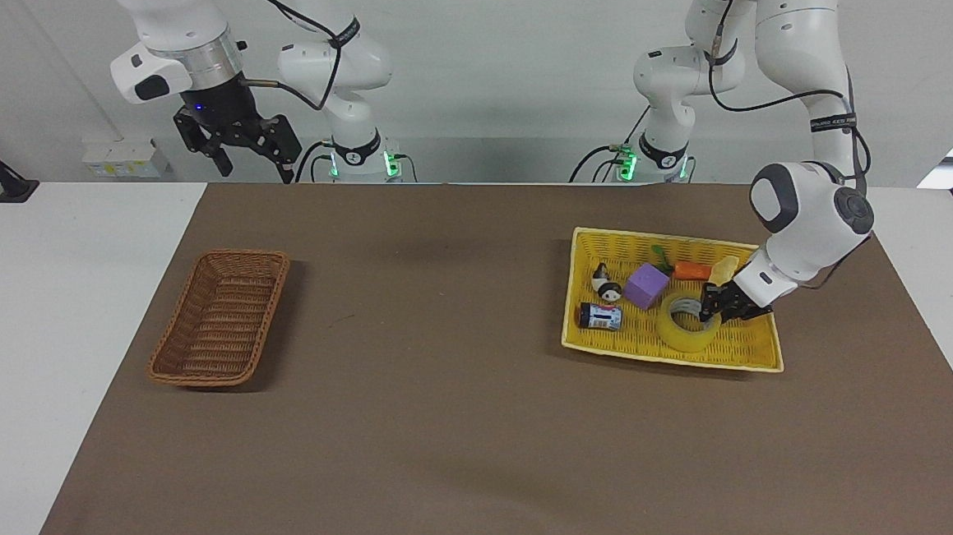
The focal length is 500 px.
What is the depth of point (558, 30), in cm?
158.7
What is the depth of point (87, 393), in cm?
91.4
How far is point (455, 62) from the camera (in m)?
1.666
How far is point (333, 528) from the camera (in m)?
0.790
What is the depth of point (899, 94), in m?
1.782
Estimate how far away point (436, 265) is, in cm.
110.1
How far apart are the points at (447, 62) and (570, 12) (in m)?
0.418
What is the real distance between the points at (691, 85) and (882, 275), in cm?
58.7
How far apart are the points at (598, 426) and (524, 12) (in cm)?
125.7
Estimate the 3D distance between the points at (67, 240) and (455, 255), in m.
0.863
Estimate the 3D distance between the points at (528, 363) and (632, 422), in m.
0.215
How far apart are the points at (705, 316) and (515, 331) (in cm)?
36.8
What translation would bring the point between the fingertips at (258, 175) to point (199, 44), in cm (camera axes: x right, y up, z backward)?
3.1, 9.6, 19.3
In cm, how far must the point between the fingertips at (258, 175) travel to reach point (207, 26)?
22.9
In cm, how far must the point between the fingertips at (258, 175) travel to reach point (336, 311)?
37.6
